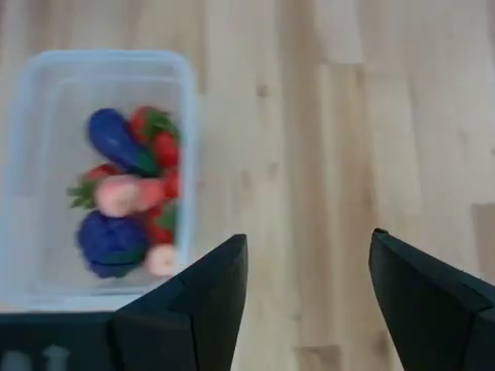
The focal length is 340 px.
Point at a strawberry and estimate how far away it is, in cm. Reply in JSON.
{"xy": [80, 192], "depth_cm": 26.8}
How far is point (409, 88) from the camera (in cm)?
32.3
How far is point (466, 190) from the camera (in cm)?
30.6
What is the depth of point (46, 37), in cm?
32.2
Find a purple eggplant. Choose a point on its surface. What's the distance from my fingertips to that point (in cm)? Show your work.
Where the fingertips would meet: pixel (306, 247), depth ≈ 11.0 cm
Purple eggplant: pixel (112, 140), depth ≈ 27.2 cm
Forward = object depth - fingertip depth = 27.2 - 11.0 = 16.2 cm
Right of the fingertips ≈ -14.3 cm
Down from the fingertips ≈ -5.9 cm
Total distance = sqrt(forward^2 + right^2 + down^2) = sqrt(16.2^2 + (-14.3)^2 + (-5.9)^2) = 22.4 cm
